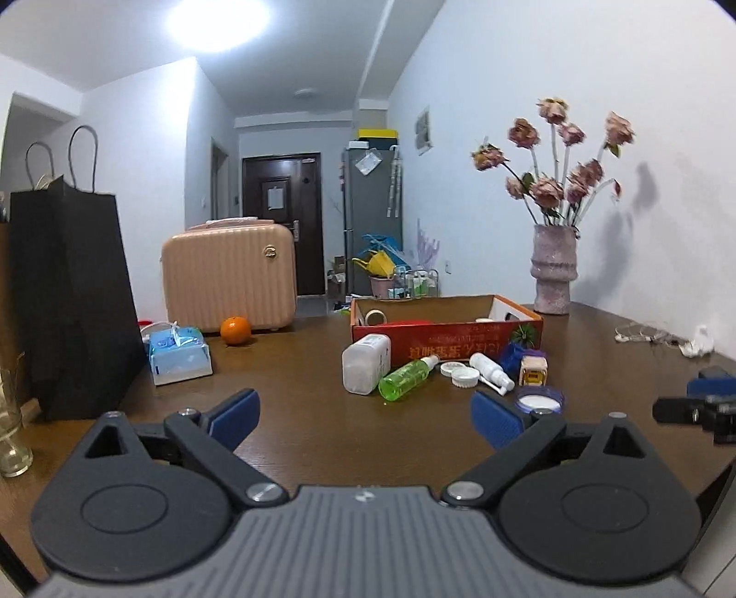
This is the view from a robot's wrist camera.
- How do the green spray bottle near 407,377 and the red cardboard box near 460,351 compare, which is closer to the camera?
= green spray bottle
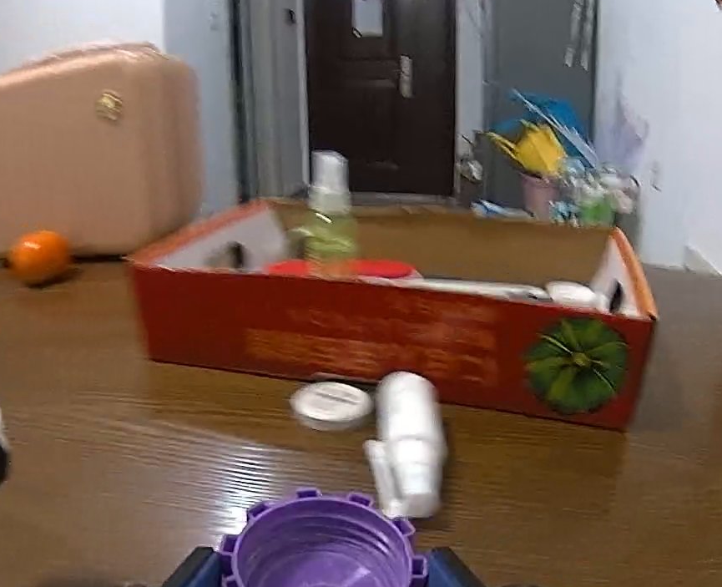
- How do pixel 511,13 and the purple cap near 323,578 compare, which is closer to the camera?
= purple cap near 323,578
